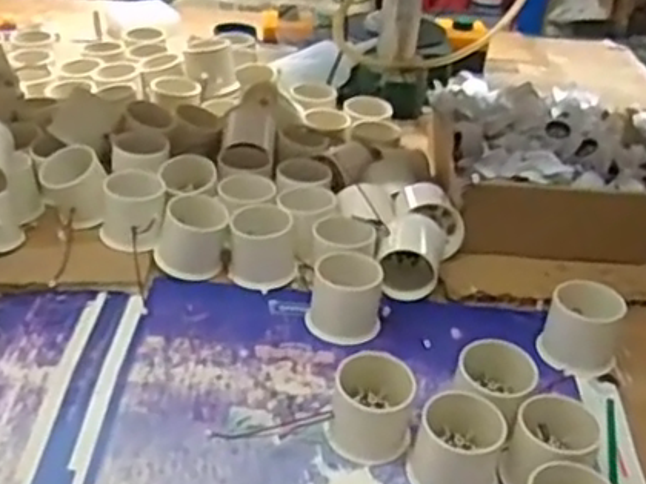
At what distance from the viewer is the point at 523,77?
3.929 ft

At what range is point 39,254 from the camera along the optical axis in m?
0.703

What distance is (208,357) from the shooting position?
62.4cm

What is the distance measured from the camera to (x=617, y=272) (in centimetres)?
75.8

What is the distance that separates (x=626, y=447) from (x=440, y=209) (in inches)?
9.76

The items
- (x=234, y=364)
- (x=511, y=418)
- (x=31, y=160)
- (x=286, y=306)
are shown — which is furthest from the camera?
(x=31, y=160)

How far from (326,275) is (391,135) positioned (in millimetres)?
275

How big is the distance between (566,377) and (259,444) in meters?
0.235

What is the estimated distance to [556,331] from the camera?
2.166 ft

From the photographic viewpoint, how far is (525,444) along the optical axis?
536mm

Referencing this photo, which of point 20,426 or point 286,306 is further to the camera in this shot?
point 286,306

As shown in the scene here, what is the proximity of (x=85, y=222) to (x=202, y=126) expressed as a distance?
6.55 inches

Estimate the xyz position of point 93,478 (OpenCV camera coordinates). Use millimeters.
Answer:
(-144, 148, 530)

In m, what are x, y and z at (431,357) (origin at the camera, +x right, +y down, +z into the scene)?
(0.080, 0.086, 0.644)

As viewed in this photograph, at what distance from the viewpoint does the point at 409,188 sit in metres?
0.775

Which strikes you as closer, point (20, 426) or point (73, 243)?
point (20, 426)

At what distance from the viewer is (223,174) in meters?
0.782

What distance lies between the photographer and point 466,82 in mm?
886

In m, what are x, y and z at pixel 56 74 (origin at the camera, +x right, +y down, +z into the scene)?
(-0.289, -0.181, 0.925)

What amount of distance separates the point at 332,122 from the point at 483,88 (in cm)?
15.6

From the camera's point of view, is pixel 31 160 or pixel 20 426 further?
pixel 31 160

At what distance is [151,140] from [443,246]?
282 millimetres

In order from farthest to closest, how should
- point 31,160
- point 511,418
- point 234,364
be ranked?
point 31,160, point 234,364, point 511,418
